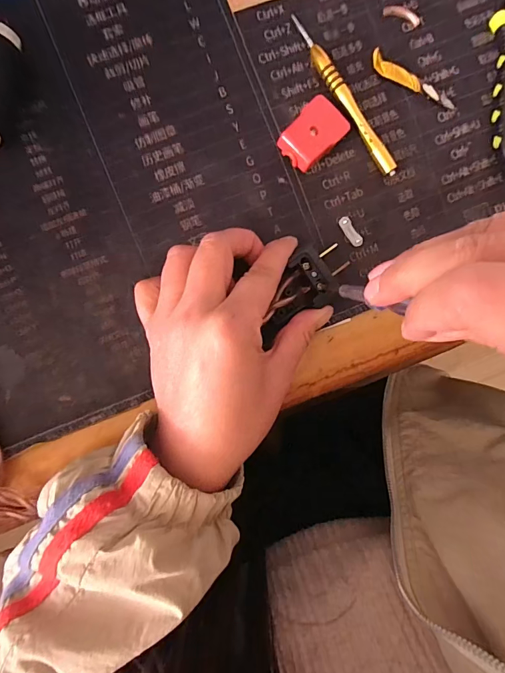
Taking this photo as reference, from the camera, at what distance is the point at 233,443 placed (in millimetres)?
199

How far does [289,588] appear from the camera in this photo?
10.28 inches

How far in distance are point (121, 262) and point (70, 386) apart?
0.280 feet

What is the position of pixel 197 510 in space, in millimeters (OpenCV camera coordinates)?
(-28, 89, 195)

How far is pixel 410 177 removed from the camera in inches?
9.85

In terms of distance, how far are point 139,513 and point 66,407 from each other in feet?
0.30

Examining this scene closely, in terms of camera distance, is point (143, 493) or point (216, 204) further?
point (216, 204)

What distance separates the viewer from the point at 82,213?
24.0 cm

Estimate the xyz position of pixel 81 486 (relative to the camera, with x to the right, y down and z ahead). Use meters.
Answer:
(-0.089, 0.078, 0.199)

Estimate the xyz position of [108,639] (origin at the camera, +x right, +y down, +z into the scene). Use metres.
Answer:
(-0.070, 0.147, 0.185)

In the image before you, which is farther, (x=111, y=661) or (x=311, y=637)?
(x=311, y=637)

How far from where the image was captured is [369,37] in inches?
9.77

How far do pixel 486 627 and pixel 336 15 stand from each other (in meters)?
0.36

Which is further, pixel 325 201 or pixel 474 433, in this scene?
pixel 474 433

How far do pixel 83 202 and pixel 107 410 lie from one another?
0.435 ft

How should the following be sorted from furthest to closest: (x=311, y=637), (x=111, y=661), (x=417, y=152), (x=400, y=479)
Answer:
(x=400, y=479), (x=417, y=152), (x=311, y=637), (x=111, y=661)

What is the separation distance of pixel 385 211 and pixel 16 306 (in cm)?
24.4

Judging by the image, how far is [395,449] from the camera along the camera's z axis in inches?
12.60

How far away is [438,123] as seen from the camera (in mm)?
248

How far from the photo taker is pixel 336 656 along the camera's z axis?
21.1 cm

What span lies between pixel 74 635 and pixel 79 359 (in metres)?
0.15

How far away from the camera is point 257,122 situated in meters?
0.24

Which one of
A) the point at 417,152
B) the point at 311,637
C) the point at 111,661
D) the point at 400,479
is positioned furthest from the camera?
the point at 400,479
